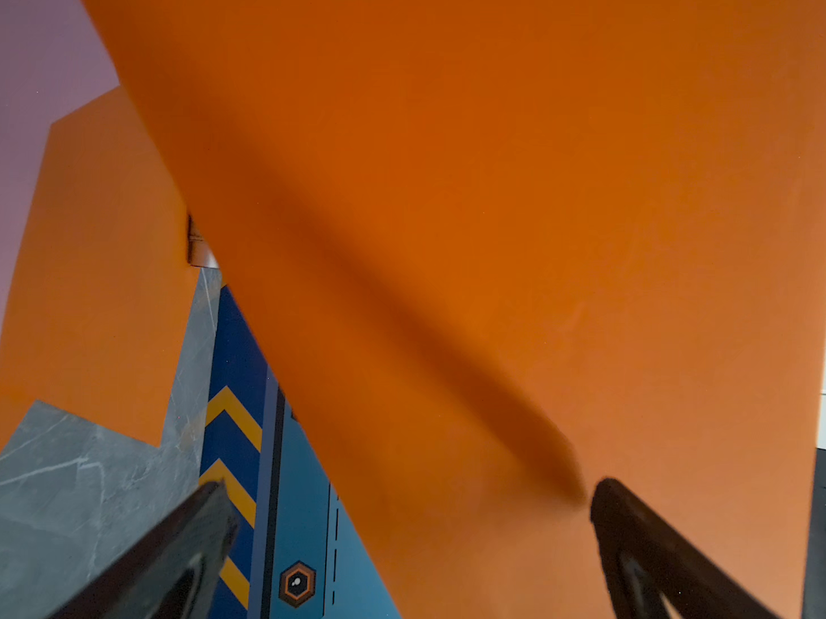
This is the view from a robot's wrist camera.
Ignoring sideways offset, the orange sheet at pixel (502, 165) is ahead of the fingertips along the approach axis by one inch.
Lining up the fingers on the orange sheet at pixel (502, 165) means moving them one inch right and three inches up.
